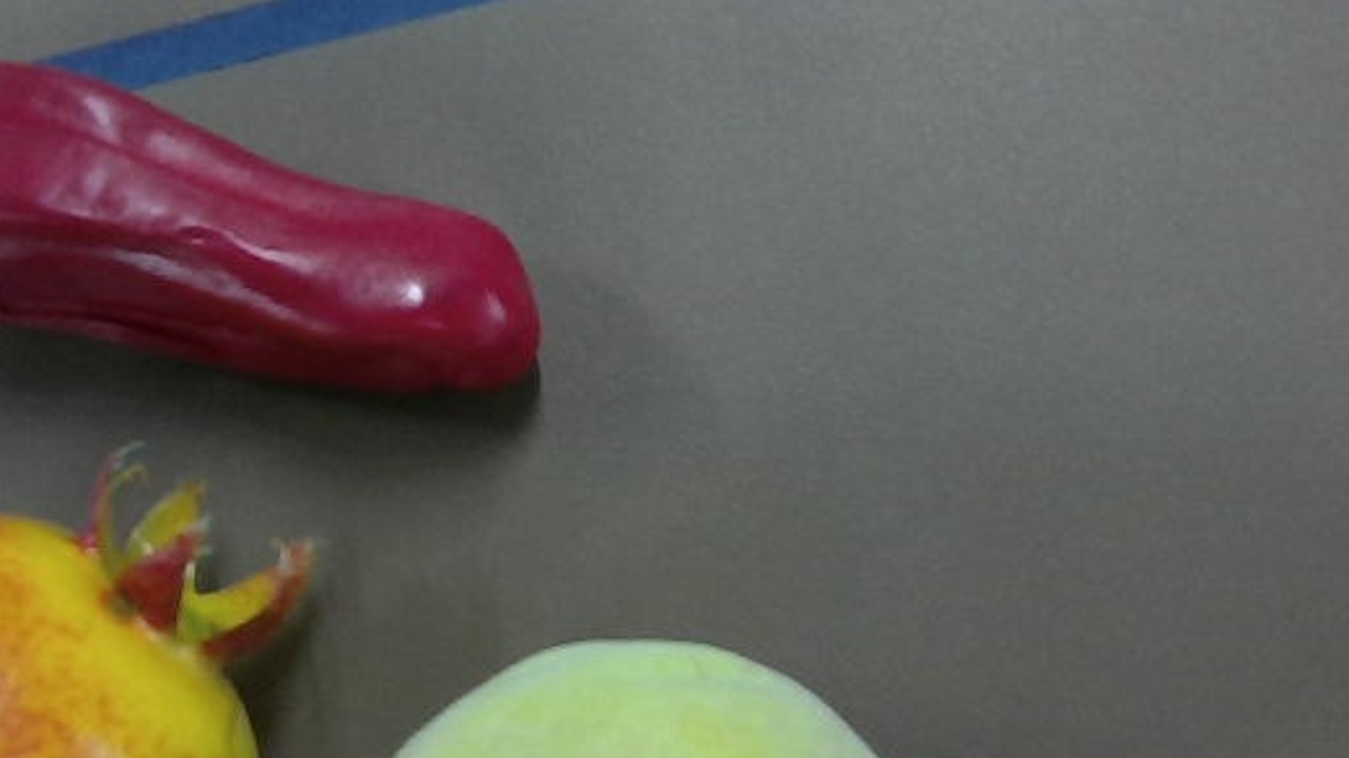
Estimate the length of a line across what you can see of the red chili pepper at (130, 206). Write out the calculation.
Real size ≈ 3.7 cm
Edges: (113, 339), (145, 103)
Apparent size = √((145 − 113)² + (339 − 103)²) = 238 px
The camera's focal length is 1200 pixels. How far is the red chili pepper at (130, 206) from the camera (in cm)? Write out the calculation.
Distance = focal length × real size / apparent size = 1200 × 3.7 / 238 = 18.7 cm
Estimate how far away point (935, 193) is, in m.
0.183
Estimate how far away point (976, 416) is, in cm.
17.7
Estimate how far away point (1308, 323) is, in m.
0.170
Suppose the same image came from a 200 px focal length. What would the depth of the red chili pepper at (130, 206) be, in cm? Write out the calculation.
Distance = focal length × real size / apparent size = 200 × 3.7 / 238 = 3.1 cm
